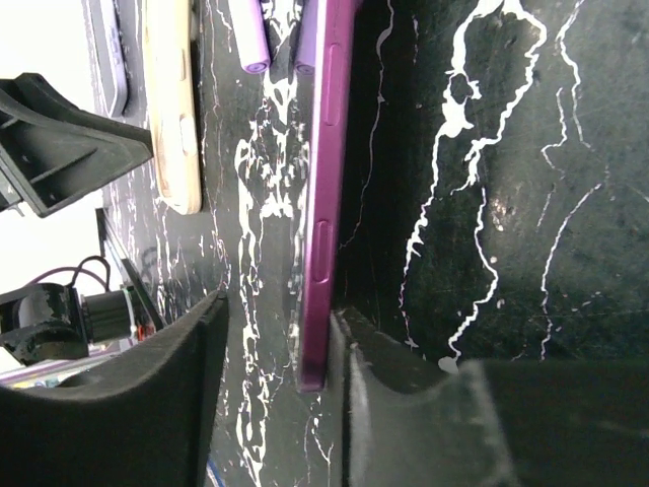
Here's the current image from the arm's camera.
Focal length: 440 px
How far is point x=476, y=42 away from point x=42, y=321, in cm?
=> 50.5 cm.
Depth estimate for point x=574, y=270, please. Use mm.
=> 95 mm.
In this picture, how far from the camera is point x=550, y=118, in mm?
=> 95 mm.
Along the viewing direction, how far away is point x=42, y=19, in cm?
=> 61.6 cm.
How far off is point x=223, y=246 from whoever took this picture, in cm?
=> 26.7 cm.
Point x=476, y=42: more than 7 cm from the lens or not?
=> Yes.
